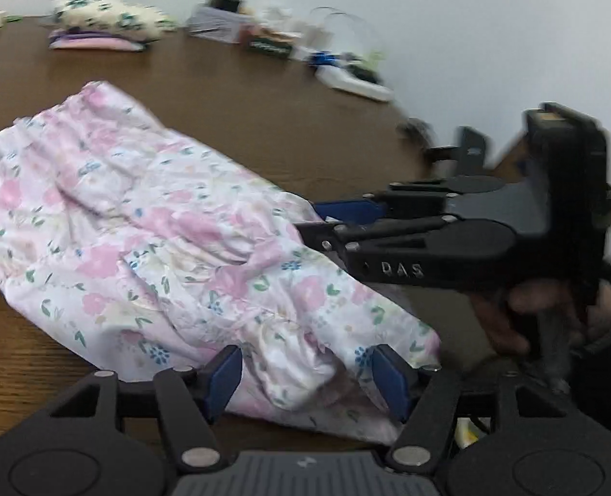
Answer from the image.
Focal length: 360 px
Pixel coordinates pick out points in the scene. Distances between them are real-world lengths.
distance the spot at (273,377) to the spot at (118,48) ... 52.8 cm.
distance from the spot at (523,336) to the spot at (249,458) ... 18.8 cm.
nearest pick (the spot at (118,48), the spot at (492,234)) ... The spot at (492,234).
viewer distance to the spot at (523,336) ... 18.3 cm.
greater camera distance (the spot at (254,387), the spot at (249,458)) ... The spot at (254,387).
